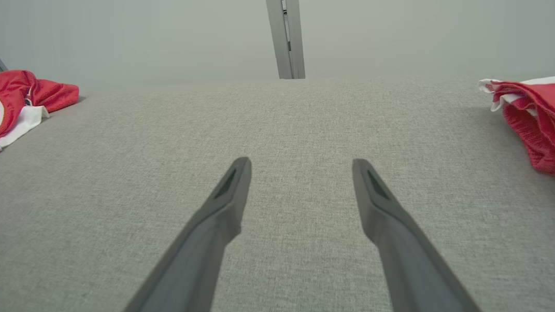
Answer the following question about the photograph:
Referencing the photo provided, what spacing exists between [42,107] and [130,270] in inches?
15.17

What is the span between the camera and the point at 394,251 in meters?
0.07

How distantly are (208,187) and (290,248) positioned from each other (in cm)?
9.6

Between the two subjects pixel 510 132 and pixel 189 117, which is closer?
pixel 510 132

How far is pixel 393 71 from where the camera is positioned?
643 millimetres

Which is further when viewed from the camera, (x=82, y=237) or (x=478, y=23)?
(x=478, y=23)

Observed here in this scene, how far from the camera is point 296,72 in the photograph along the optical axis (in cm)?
70.6

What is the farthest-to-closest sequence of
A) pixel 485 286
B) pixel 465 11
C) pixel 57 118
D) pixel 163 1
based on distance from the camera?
pixel 163 1 → pixel 465 11 → pixel 57 118 → pixel 485 286

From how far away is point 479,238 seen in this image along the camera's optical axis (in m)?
0.16

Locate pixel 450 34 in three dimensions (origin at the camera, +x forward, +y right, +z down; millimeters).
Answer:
(561, 408, -287)

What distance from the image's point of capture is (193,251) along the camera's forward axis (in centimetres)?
6.9

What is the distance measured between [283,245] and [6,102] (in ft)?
1.72

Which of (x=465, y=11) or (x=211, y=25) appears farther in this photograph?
(x=211, y=25)

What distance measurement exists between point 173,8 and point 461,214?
754mm

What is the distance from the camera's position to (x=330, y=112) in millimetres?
296

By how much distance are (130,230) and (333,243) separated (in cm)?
16.1

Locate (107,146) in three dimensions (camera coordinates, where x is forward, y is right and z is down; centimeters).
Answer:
(31.5, -20.4, -1.2)

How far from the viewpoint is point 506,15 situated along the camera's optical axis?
1.678 feet

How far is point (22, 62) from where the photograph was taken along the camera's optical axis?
0.86m

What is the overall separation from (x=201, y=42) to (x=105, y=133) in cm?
45.6

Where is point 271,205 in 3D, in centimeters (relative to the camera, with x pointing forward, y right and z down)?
(20.6, -0.4, 3.9)

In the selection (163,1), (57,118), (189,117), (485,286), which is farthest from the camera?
(163,1)

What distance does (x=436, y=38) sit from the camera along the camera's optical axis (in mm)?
573
